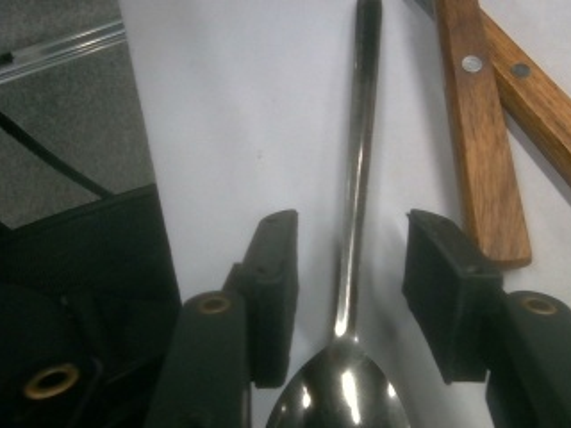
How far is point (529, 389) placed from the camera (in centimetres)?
5.0

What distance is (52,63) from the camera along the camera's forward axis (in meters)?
1.090

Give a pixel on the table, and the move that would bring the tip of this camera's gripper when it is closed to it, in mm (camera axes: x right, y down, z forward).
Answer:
[234, 116], offset (-36, -41, 26)

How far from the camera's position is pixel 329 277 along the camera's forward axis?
0.111 metres

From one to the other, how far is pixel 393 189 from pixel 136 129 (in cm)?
96.0

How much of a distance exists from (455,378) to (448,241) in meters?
0.026

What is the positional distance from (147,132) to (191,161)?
23 mm

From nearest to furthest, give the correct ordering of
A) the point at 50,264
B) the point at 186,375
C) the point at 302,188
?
the point at 186,375
the point at 302,188
the point at 50,264

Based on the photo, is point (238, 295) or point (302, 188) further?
point (302, 188)

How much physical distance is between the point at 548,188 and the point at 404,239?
0.158 ft

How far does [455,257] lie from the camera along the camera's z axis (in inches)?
2.75

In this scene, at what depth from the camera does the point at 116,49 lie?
108.1 centimetres

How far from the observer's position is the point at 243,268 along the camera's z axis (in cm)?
7.4

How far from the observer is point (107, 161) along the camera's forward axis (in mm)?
949

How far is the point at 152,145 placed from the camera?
13.8 centimetres

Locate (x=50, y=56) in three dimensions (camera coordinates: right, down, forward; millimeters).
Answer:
(-633, -429, 1100)

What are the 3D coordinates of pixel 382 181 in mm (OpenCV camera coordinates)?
(31, -10, 121)

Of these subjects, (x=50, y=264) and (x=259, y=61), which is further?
(x=50, y=264)

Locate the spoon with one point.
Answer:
(350, 214)
